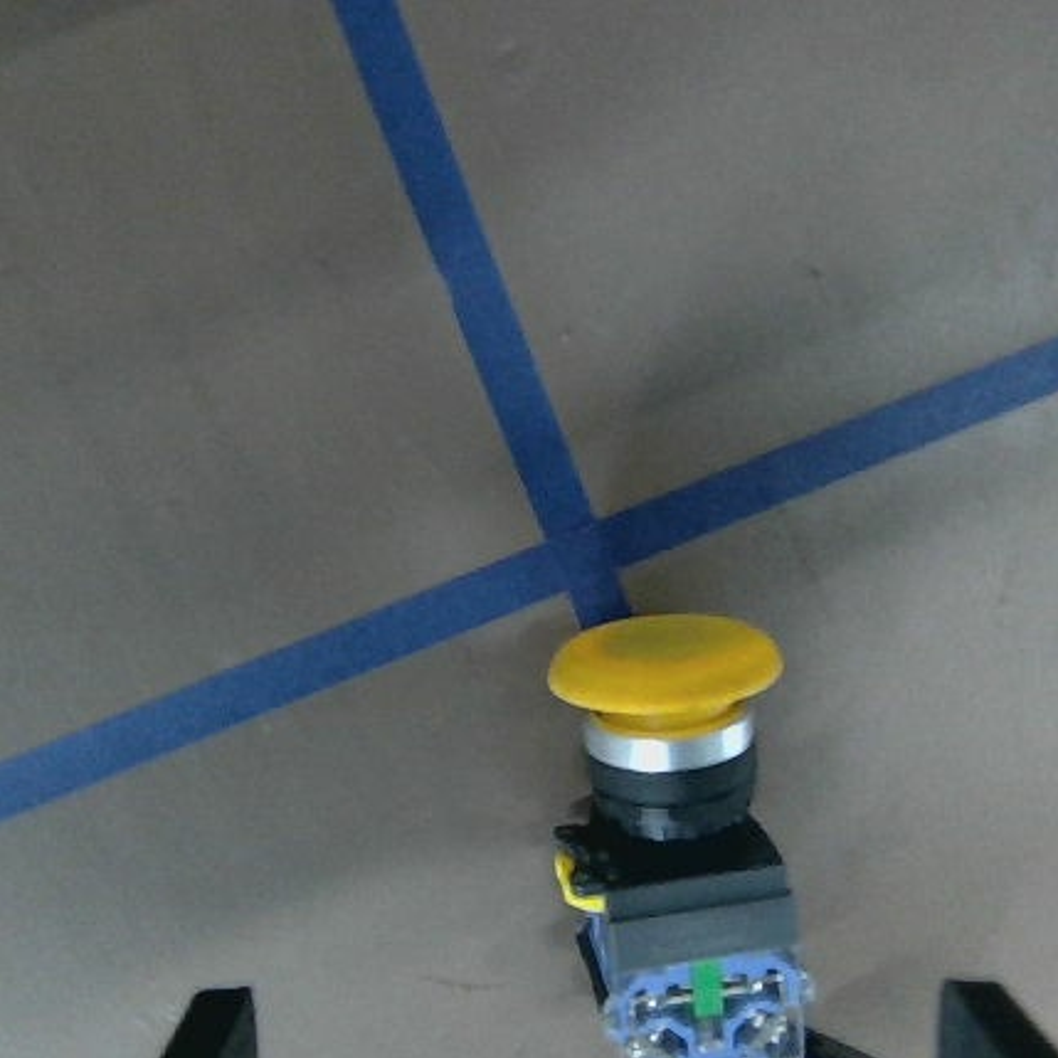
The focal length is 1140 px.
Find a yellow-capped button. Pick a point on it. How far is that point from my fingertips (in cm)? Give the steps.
Where the fingertips would meet: at (605, 1003), depth ≈ 16.0 cm
Yellow-capped button: at (654, 674), depth ≈ 18.3 cm
Ahead = object depth − fingertip depth = 18.3 − 16.0 = 2.3 cm
Right of the fingertips ≈ 1.0 cm
Down from the fingertips ≈ -4.5 cm
Distance = √(ahead² + right² + down²) = √(2.3² + 1.0² + (-4.5)²) = 5.2 cm
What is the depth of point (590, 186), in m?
0.200
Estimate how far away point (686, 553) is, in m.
0.213
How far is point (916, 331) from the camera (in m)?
0.211
